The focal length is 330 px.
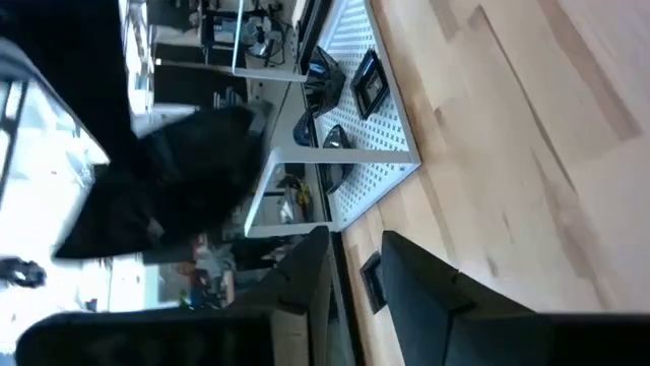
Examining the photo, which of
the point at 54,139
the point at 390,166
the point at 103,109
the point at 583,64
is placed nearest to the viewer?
the point at 103,109

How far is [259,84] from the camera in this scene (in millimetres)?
4790

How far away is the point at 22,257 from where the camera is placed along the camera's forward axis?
3370 millimetres

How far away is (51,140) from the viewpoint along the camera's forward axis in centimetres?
372.2

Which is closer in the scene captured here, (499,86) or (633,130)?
(633,130)

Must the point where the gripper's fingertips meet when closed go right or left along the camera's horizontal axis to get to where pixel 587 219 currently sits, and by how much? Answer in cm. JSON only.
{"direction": "right", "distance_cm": 14.7}

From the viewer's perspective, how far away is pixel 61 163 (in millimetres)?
3781

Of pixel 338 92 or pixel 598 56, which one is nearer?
pixel 598 56

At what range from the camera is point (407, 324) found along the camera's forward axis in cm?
8.1

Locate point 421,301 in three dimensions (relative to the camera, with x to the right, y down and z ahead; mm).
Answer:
(21, 25, 72)

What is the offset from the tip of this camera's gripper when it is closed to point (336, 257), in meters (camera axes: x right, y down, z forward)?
(0.004, 0.095, 0.416)

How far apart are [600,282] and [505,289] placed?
0.227 feet

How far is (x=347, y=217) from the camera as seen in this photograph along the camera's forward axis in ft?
1.658

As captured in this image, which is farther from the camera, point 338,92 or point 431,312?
point 338,92

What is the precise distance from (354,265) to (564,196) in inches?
12.98

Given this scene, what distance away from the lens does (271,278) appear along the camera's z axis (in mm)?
72

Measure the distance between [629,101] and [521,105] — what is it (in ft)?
0.212

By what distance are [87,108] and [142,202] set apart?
0.049 meters

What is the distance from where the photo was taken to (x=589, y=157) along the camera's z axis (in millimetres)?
195

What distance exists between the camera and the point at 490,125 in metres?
0.261

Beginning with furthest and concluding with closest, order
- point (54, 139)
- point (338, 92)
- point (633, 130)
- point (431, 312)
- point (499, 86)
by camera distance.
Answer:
point (54, 139) > point (338, 92) > point (499, 86) > point (633, 130) > point (431, 312)

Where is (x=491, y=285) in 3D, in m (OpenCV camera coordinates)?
(0.132, 0.080, 0.264)

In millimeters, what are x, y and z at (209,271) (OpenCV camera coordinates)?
(-1170, 850, 3246)

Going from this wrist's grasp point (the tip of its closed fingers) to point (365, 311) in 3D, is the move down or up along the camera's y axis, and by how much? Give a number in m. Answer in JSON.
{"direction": "down", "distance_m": 0.160}

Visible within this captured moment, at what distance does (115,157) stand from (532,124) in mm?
257

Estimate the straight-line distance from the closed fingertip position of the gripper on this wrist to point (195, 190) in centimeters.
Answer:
10.0

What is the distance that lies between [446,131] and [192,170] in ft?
0.762
